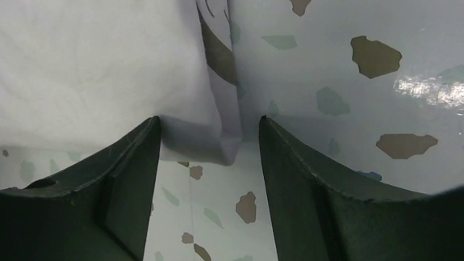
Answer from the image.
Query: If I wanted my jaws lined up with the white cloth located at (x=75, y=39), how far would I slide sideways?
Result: Maybe 6.4 cm to the left.
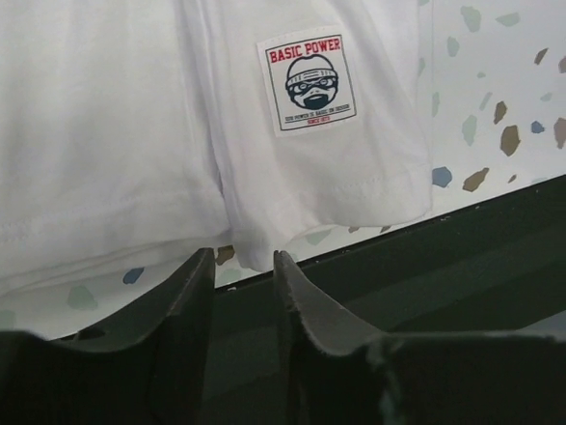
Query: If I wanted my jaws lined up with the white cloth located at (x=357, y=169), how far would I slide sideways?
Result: Maybe 5.7 cm to the right.
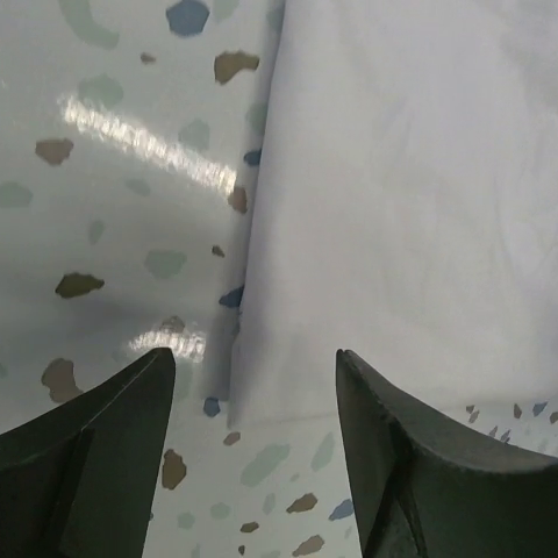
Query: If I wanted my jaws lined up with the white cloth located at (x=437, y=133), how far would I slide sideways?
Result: Maybe 8.6 cm to the right.
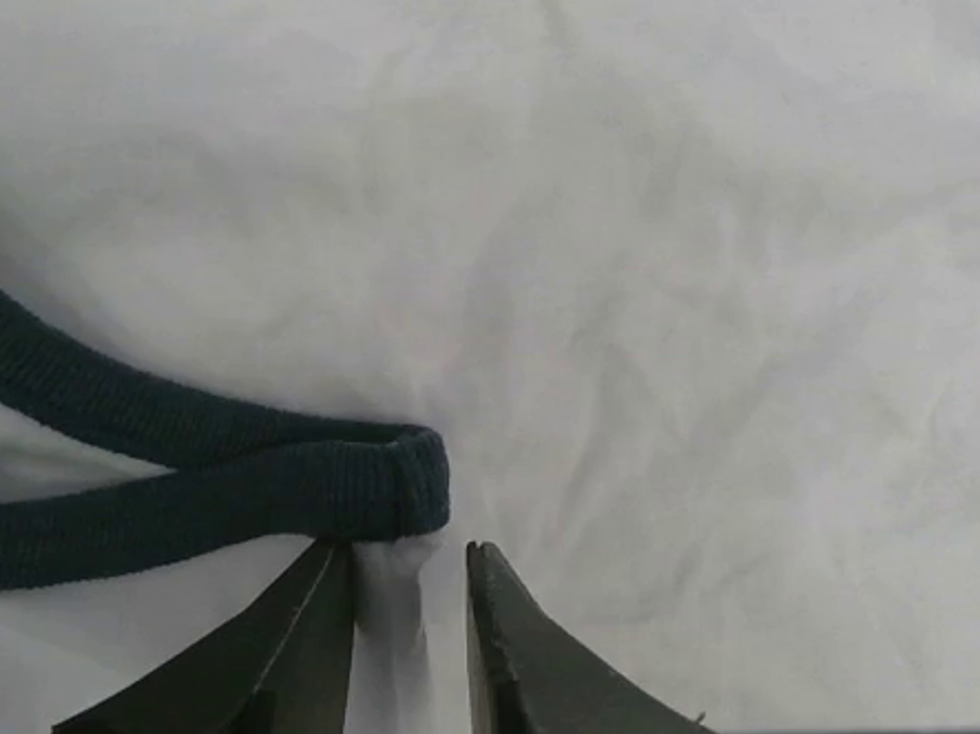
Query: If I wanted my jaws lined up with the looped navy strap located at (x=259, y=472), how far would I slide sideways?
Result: Maybe 2.5 cm to the left.
